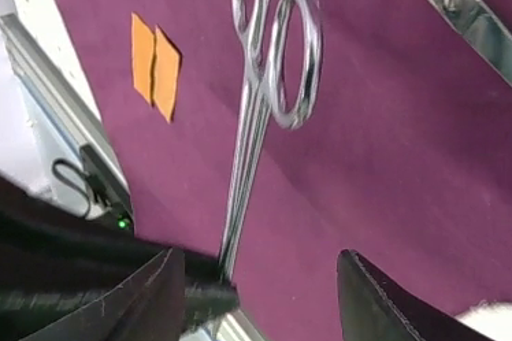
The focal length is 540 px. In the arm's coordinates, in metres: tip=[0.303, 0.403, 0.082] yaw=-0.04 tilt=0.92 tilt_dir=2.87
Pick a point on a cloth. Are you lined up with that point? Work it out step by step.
Cloth: pixel (420, 166)
Going straight down, the gripper lands at: (412, 173)
Gap right in the image: about 0.003 m
Gap up in the image: about 0.004 m
Image right, in the arm's axes = (cos(yaw), sin(yaw)) = (cos(-0.04), sin(-0.04)) = (0.999, -0.040)
Image up, in the arm's axes = (-sin(yaw), cos(yaw)) = (0.040, 0.999)
Move = gap right * image right + gap up * image up = 0.003 * (0.999, -0.040) + 0.004 * (0.040, 0.999) = (0.003, 0.004) m
New position = tip + move = (0.303, 0.403) + (0.003, 0.004) = (0.306, 0.407) m
Length of the move = sqrt(0.003^2 + 0.004^2) = 0.005 m
Lined up (within 0.02 m)? 0.005 < 0.02, so yes
